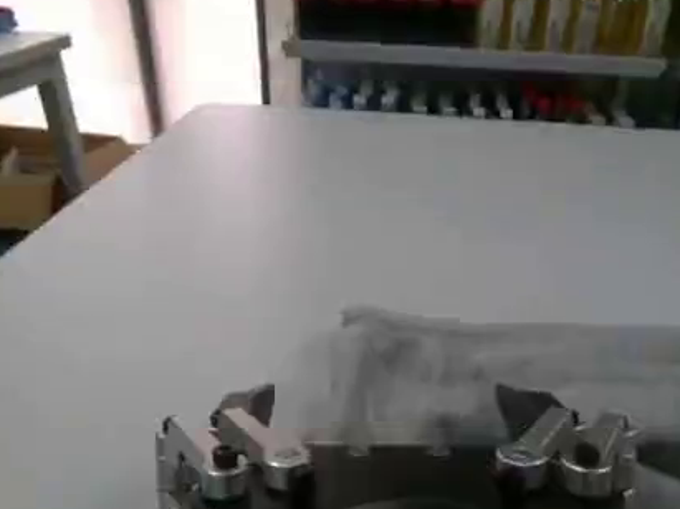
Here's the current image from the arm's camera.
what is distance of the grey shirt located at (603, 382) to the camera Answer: around 0.258 metres
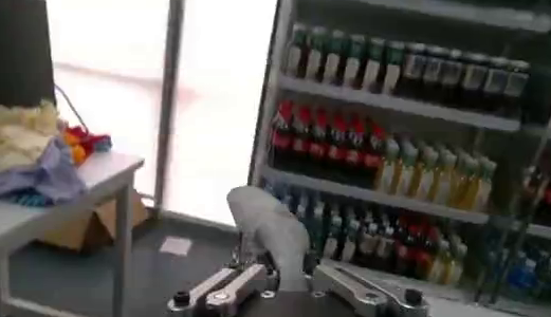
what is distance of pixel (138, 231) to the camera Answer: around 2.039 metres
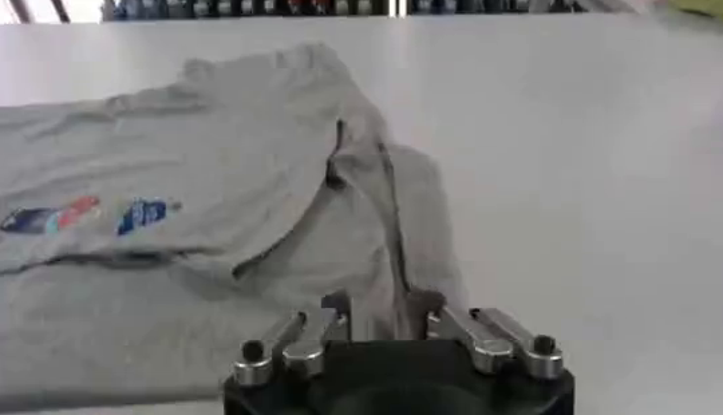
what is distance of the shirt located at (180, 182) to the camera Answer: around 0.374 metres
